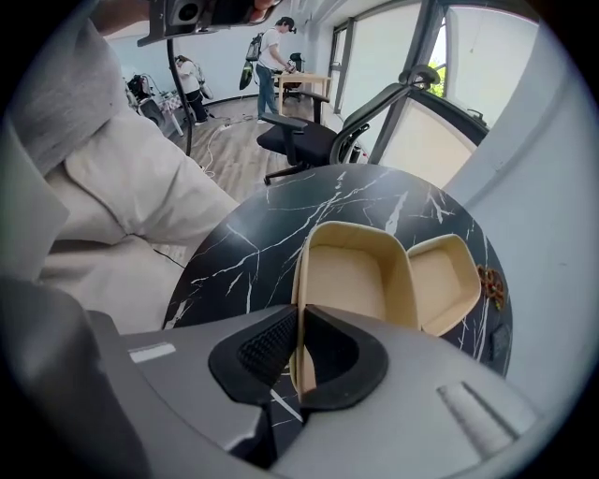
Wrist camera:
- Is the worktop at (243, 243) in excess of 100 millimetres from the lens?
[1] No
[2] Yes
- [2] Yes
- What's the distance from my viewpoint to the spot at pixel (253, 171)?
[1] 2038 millimetres
[2] 1357 millimetres
- [2] 1357 millimetres
- Estimate the camera's range to the spot at pixel (250, 108).
[1] 1263 millimetres
[2] 2378 millimetres
[3] 4474 millimetres
- [2] 2378 millimetres
- Which is closest to the camera between the spot at pixel (287, 273) and the spot at pixel (324, 184)?
[1] the spot at pixel (287, 273)
[2] the spot at pixel (324, 184)
- [1] the spot at pixel (287, 273)
- Looking at this photo, what's the depth of the spot at pixel (278, 123)?
[1] 284 millimetres
[2] 65 millimetres
[3] 135 millimetres
[4] 594 millimetres
- [4] 594 millimetres
- Work out how far the spot at pixel (401, 180) is from the camera's viewpoint.
[1] 720 millimetres
[2] 458 millimetres
[3] 1132 millimetres
[4] 291 millimetres
- [4] 291 millimetres
- The spot at pixel (314, 141) is how far from the camera?
[1] 513 millimetres
[2] 825 millimetres
- [2] 825 millimetres
